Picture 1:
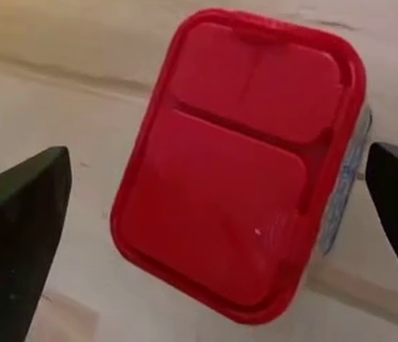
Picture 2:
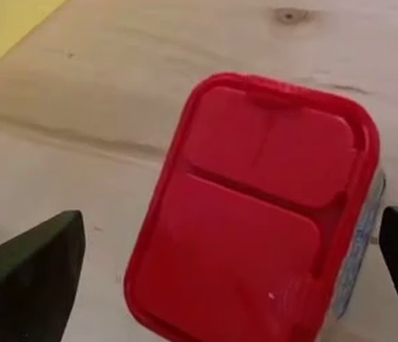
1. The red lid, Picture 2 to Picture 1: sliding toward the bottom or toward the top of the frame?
toward the top
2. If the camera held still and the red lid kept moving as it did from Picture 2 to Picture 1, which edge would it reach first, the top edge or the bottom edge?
the top edge
